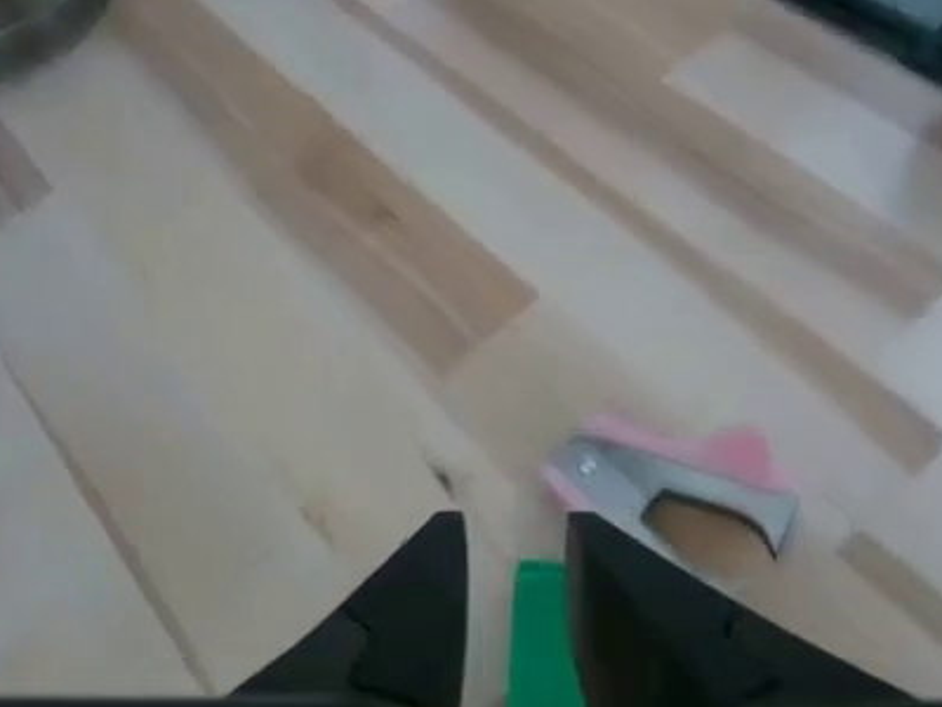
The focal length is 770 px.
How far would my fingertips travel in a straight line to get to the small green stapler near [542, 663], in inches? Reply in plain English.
The gap is 2.3 in.
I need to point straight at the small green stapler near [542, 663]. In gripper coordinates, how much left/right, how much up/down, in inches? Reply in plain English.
It's 0.3 in right and 1.8 in down.
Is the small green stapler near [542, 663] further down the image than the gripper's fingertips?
Yes.
